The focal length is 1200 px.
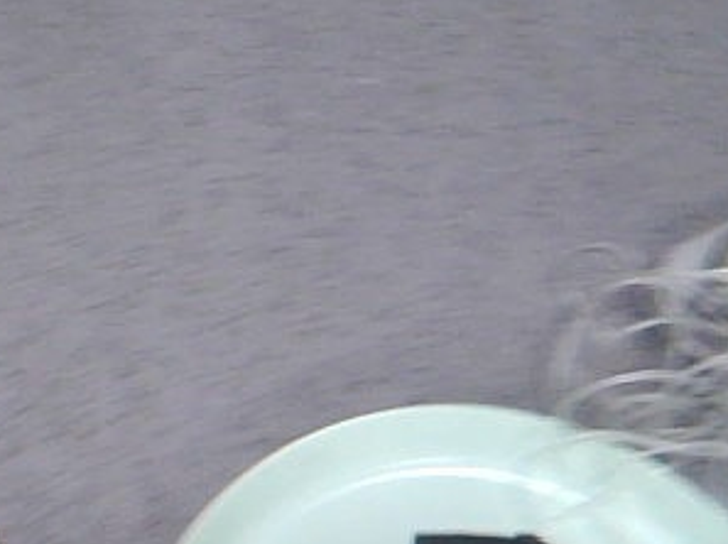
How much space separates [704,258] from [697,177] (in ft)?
0.12

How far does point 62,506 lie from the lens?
355 mm

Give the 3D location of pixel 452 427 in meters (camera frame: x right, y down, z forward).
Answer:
(0.026, 0.046, 0.361)

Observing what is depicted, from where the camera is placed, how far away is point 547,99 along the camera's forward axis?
1.512 feet

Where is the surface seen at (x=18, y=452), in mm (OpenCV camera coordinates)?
(-107, 56, 364)

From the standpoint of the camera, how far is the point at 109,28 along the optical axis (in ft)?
1.52

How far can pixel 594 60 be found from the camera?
1.555 ft

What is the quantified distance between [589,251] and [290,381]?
0.11 metres

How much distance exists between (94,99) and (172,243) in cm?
7.3

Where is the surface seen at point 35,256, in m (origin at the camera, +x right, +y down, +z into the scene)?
(-0.113, -0.006, 0.404)

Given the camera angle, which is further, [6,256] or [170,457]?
[6,256]

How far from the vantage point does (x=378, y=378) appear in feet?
1.28

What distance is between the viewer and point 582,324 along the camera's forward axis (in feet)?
1.33

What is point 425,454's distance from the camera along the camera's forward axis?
14.31 inches

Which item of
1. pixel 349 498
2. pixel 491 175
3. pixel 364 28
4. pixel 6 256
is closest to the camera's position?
pixel 349 498

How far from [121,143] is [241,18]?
0.08 metres

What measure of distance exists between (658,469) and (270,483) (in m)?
0.11

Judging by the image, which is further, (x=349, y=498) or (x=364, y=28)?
(x=364, y=28)

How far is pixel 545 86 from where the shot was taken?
465 mm

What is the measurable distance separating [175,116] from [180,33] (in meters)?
0.04

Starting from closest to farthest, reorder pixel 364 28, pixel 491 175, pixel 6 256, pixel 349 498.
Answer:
pixel 349 498, pixel 6 256, pixel 491 175, pixel 364 28

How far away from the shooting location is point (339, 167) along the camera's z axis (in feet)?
1.43

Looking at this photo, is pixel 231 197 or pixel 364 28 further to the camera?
pixel 364 28
